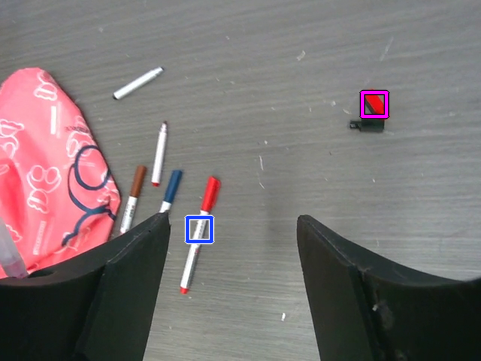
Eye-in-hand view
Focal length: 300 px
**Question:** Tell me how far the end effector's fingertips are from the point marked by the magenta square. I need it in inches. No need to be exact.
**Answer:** 9 inches

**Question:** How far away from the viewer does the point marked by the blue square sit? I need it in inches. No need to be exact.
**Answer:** 14 inches

